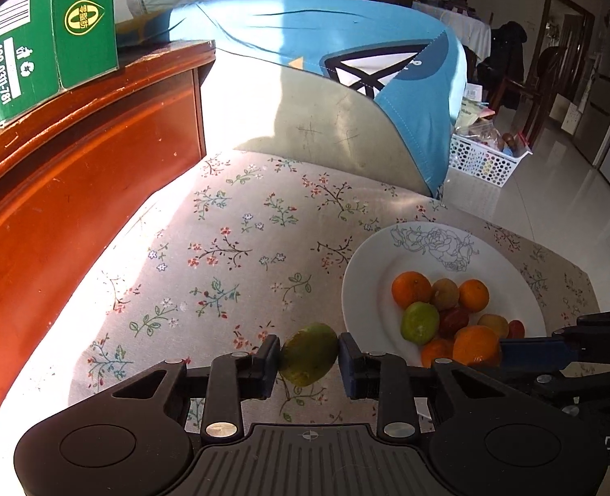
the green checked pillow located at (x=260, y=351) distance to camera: Can't see any green checked pillow
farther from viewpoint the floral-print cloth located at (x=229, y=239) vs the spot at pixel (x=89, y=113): The floral-print cloth located at (x=229, y=239)
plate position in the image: (x=364, y=272)
